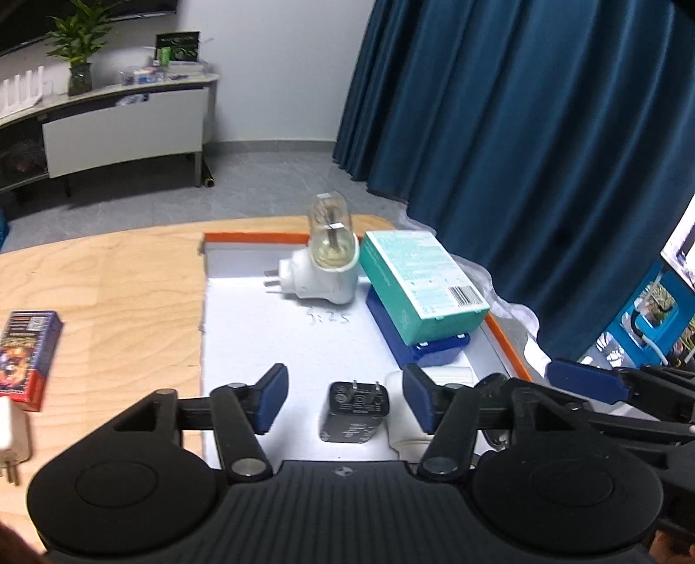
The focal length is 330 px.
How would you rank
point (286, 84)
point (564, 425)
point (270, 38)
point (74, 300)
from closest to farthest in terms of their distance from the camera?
1. point (564, 425)
2. point (74, 300)
3. point (270, 38)
4. point (286, 84)

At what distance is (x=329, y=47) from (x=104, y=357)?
5.458 feet

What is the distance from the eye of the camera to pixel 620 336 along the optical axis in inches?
26.12

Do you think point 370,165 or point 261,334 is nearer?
point 261,334

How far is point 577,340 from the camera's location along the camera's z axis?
0.78 meters

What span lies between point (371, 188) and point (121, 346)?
4.542 ft

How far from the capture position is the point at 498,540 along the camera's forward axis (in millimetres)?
39

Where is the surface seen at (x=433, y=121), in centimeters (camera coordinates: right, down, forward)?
(35.0, -70.6, 112.8)

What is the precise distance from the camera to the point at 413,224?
127.7cm

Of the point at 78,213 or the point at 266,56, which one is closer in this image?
the point at 78,213

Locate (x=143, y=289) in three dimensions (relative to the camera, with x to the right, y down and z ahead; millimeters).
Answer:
(-186, -7, 256)

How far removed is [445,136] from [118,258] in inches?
45.37

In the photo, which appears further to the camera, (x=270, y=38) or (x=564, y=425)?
(x=270, y=38)

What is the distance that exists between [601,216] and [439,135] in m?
0.68

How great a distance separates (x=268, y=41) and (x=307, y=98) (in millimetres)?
392

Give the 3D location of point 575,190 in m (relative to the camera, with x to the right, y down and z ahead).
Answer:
(0.661, -0.308, 0.725)

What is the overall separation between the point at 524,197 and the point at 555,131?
0.809 ft

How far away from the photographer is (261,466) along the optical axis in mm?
61

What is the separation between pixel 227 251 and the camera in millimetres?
270

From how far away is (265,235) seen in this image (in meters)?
0.28

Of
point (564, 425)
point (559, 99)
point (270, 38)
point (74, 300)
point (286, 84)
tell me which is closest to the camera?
point (564, 425)

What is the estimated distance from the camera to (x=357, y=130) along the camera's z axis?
1428mm

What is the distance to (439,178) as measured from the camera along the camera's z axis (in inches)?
46.25
